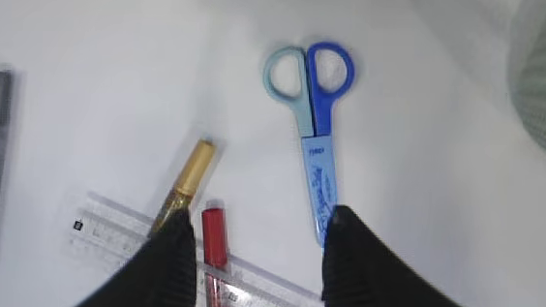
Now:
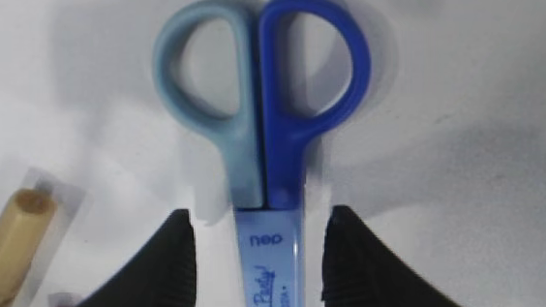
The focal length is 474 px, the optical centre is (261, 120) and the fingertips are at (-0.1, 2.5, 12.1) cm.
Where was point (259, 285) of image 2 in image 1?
[315, 175]
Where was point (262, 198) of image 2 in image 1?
[313, 131]
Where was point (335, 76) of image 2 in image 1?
[341, 72]
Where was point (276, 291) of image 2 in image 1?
[323, 178]
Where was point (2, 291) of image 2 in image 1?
[191, 190]
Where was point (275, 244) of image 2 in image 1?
[320, 153]
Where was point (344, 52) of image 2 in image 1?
[343, 64]
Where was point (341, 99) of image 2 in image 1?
[343, 84]
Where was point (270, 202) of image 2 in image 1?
[317, 133]
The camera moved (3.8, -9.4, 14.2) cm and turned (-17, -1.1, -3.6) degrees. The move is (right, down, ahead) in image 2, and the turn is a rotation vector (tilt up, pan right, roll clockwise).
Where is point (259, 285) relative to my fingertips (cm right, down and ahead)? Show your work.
Match in image 1: (315, 175)
Lens distortion: small
With the camera's turn undone = (315, 175) rotated by (17, 1.1, 3.6) degrees = (326, 37)
Shift in y = 37 − 285 = -248 px
Pixels from centre = 37 − 120 = -83 px
Depth = (focal length × move down − pixels from centre × move ahead) / shift = (474 × (-9.4) − (-83) × 14.2) / (-248) = (-4455.6 − (-1178.6)) / (-248) = -3277 / (-248) = 13.2 cm
Right of the camera = (x − centre x) × depth / focal length = (259 − 261) × 13.2 / 474 = -0.1 cm
Down from the camera = (y − centre y) × depth / focal length = (285 − 120) × 13.2 / 474 = 4.6 cm
Offset = (right, down, depth) − fingertips = (-0.1, 4.6, 13.2) − (-0.1, 2.5, 12.1) = (0.0, 2.1, 1.1) cm
Between the fingers? no
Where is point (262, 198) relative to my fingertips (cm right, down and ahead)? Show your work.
Match in image 1: (313, 131)
Lens distortion: small
With the camera's turn undone = (313, 131) rotated by (17, 1.1, 3.6) degrees = (328, -9)
Shift in y = -9 − 198 = -207 px
Pixels from centre = -9 − 120 = -129 px
Depth = (focal length × move down − pixels from centre × move ahead) / shift = (474 × (-9.4) − (-129) × 14.2) / (-207) = (-4455.6 − (-1831.8)) / (-207) = -2623.8 / (-207) = 12.7 cm
Right of the camera = (x − centre x) × depth / focal length = (262 − 261) × 12.7 / 474 = 0.0 cm
Down from the camera = (y − centre y) × depth / focal length = (198 − 120) × 12.7 / 474 = 2.1 cm
Offset = (right, down, depth) − fingertips = (0.0, 2.1, 12.7) − (-0.1, 2.5, 12.1) = (0.1, -0.4, 0.6) cm
Between the fingers? maybe
